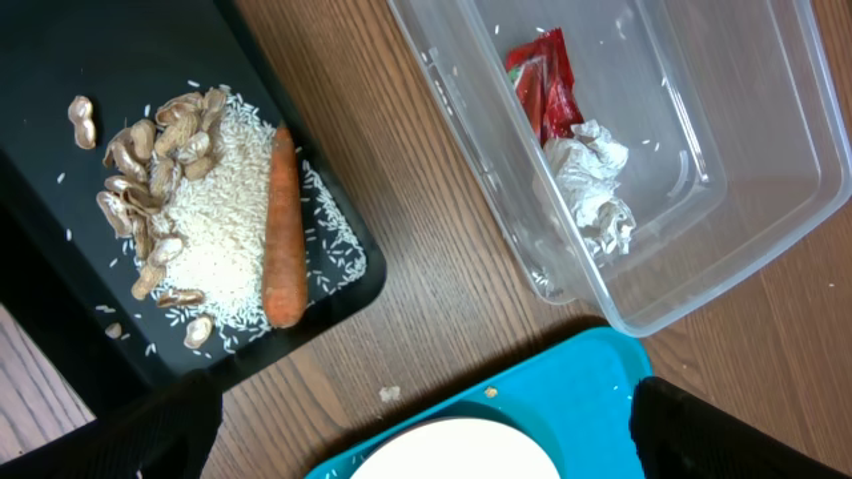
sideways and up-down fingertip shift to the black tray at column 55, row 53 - 0.22 m to the left and 0.06 m up.
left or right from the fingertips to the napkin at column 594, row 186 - Right.
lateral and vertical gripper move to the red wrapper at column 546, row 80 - 0.08 m to the right and 0.04 m up.
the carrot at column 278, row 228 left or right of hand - Left.
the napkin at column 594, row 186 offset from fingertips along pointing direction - 0.18 m.
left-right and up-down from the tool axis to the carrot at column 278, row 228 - 0.09 m to the left and 0.04 m down.
